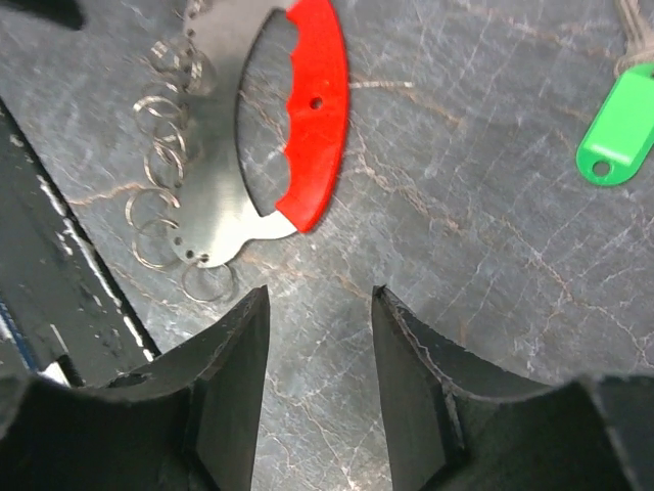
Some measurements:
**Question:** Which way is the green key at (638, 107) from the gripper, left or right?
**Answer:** right

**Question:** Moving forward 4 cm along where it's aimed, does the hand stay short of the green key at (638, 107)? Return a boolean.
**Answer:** true

